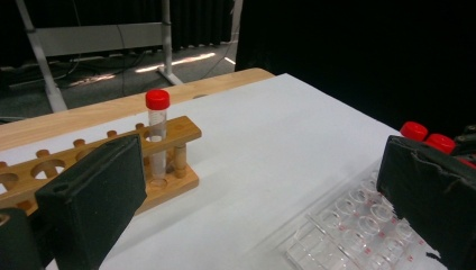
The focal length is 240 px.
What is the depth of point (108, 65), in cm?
189.0
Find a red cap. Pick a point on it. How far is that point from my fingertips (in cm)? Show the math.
Where the fingertips would meet: pixel (258, 151), depth ≈ 11.4 cm
Red cap: pixel (157, 98), depth ≈ 21.3 cm
Ahead = object depth − fingertip depth = 21.3 − 11.4 = 9.9 cm
Right of the fingertips ≈ -8.0 cm
Down from the fingertips ≈ -4.0 cm
Straight-line distance = √(ahead² + right² + down²) = √(9.9² + (-8.0)² + (-4.0)²) = 13.3 cm
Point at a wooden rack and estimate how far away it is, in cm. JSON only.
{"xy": [25, 177], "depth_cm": 18.5}
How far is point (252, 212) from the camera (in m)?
0.289
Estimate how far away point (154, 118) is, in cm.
22.4
